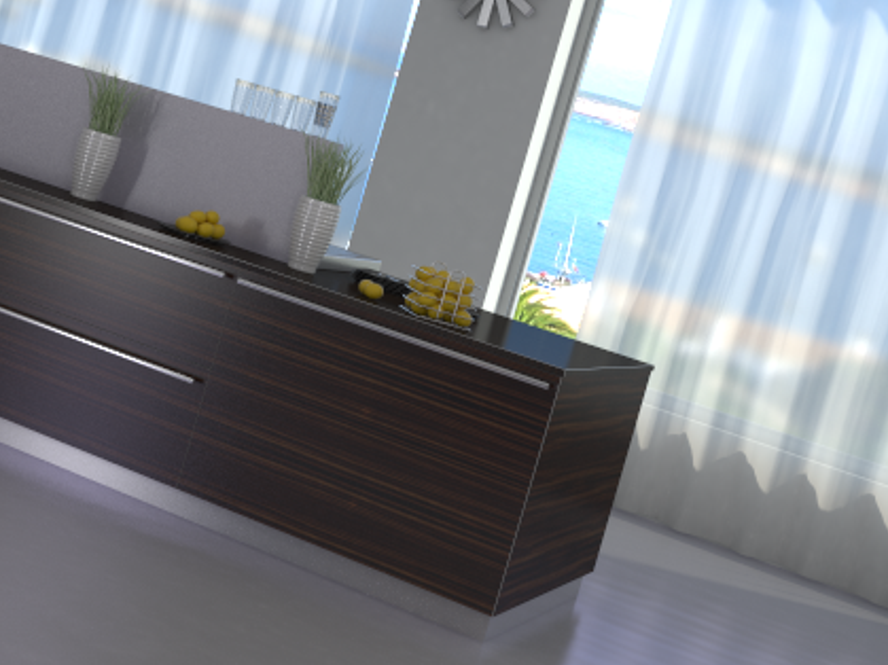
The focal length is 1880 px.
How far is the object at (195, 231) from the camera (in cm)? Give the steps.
Opposite edges: (175, 223), (225, 235)
Real span ≈ 17.8 cm
Span in pixels = √((225 - 175)² + (235 - 223)²) = 51 px
Depth = focal length × real span / span in pixels = 1880 × 17.8 / 51 = 656.2 cm
